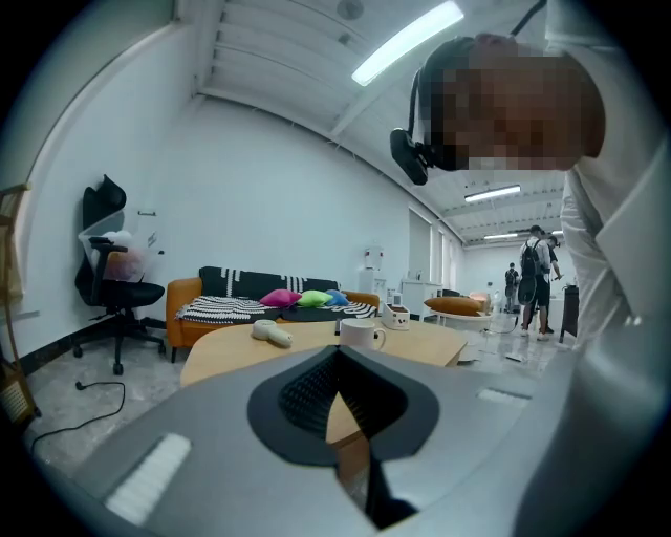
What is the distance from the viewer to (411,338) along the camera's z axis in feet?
1.747

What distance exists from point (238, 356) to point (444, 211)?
5.279 meters

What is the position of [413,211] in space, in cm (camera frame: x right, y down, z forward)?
(183.4, -133.4, 344.1)

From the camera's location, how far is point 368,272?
2185 millimetres

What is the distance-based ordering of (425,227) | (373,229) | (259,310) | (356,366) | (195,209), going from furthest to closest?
(425,227) → (373,229) → (195,209) → (259,310) → (356,366)

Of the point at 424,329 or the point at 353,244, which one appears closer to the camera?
the point at 424,329

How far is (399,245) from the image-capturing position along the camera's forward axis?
2.943 metres

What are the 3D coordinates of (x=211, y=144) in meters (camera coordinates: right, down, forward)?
(-1.374, -1.355, 1.199)

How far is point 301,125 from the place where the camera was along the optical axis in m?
1.820

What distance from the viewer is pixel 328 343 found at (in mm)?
447

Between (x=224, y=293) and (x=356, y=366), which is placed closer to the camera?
(x=356, y=366)

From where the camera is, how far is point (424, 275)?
3675mm

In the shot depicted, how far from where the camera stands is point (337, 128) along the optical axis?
1.764 meters

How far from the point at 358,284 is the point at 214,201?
2.044 m

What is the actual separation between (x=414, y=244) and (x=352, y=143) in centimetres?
247.2

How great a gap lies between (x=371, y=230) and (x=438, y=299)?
1.492m

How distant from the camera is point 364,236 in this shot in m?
2.399

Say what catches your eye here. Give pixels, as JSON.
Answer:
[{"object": "orange sofa", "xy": [182, 295]}]
